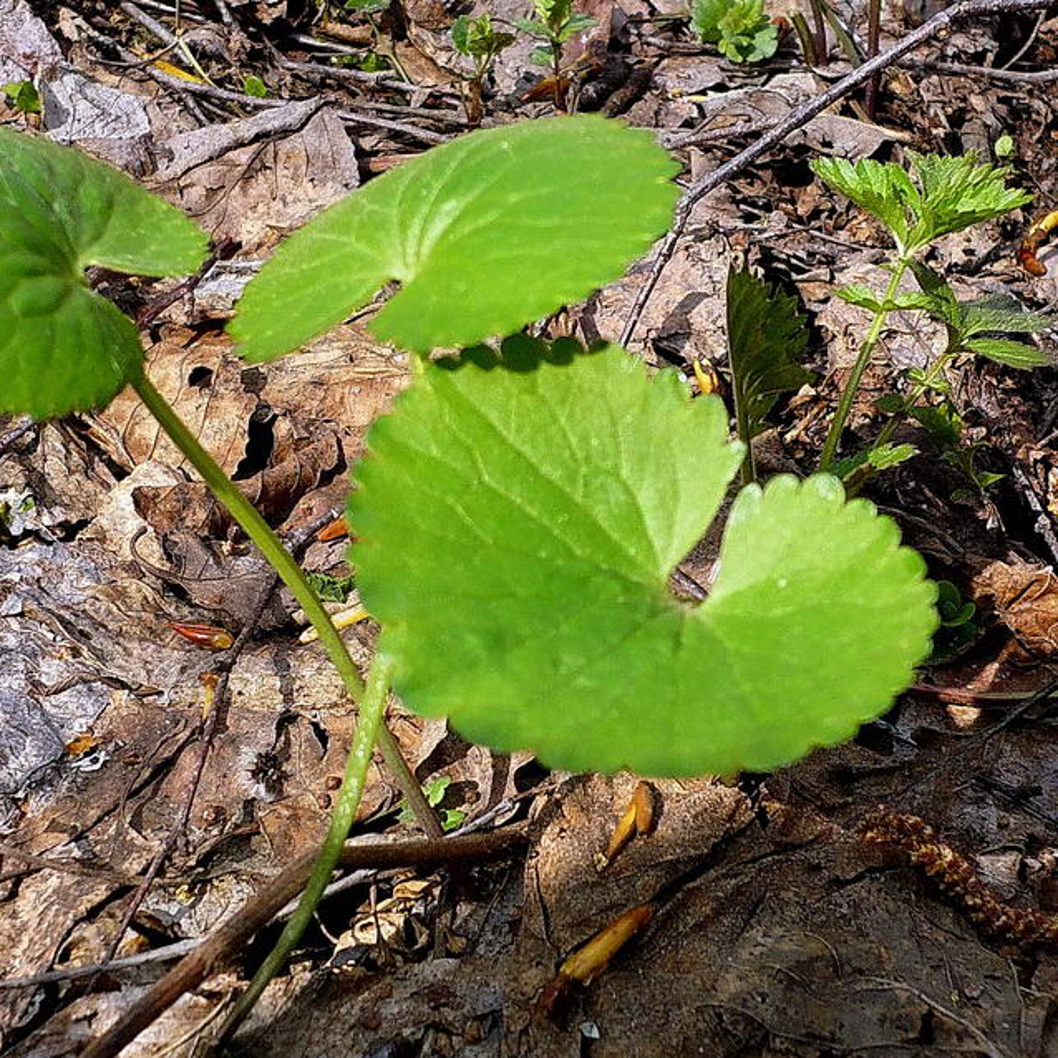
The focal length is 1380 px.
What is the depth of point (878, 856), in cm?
12.8
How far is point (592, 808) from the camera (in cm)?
13.5
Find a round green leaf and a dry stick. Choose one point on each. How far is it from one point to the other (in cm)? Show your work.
Round green leaf: pixel (592, 554), depth ~ 10.5 cm
Dry stick: pixel (209, 730), depth ~ 14.8 cm
Difference in the image plane ~ 3.9 cm
Depth difference = 14.8 - 10.5 = 4.3 cm
Total distance = sqrt(difference in the image plane**2 + depth difference**2) = sqrt(3.9**2 + 4.3**2) = 5.8 cm
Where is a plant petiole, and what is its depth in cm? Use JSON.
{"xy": [292, 582], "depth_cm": 12.2}
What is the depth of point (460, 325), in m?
0.10
